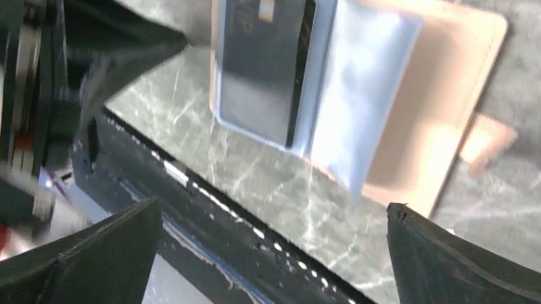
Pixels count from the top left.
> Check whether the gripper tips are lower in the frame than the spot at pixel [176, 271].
No.
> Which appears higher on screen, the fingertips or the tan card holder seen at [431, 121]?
In the image, the tan card holder seen at [431, 121] appears higher than the fingertips.
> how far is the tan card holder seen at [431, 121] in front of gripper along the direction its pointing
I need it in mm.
Around 53mm to go.
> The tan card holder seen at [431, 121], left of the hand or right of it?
Right.
